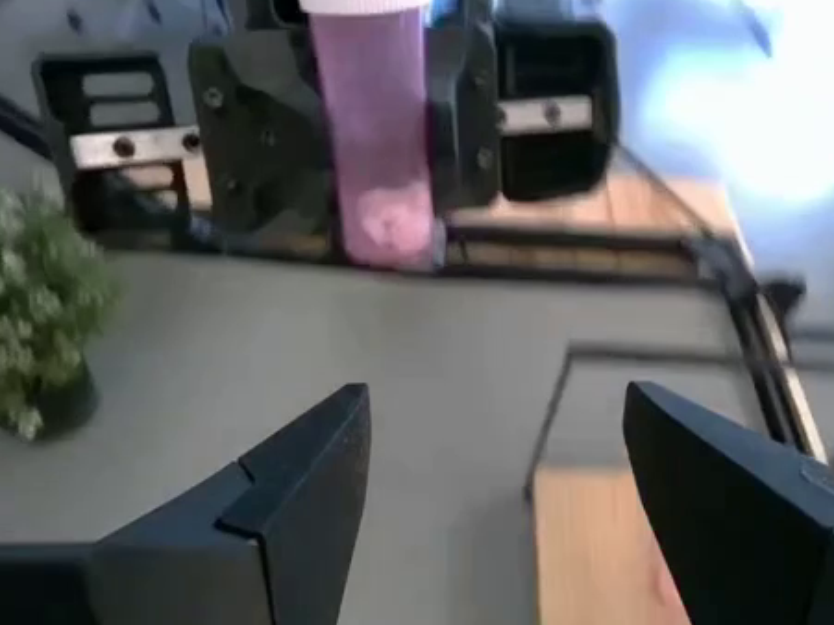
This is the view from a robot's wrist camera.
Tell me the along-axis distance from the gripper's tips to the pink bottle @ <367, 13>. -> ~4.0 cm.
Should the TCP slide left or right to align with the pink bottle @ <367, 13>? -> Left.
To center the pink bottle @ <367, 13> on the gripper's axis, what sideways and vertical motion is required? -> Left 2.8 cm, up 7.0 cm.
